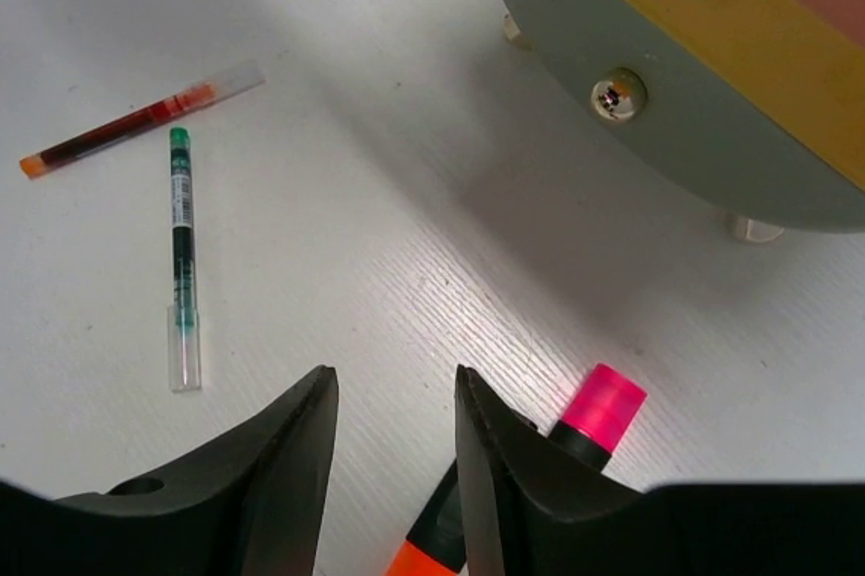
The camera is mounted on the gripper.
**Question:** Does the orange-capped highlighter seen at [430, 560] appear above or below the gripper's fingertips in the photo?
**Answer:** Below.

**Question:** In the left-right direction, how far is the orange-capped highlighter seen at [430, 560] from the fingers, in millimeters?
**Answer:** 11 millimeters right.

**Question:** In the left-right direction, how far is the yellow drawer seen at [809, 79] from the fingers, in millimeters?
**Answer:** 122 millimeters right.

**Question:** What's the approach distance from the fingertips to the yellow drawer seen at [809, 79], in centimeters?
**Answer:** About 8.4 centimeters.

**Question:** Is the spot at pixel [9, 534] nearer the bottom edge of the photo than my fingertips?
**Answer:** Yes.

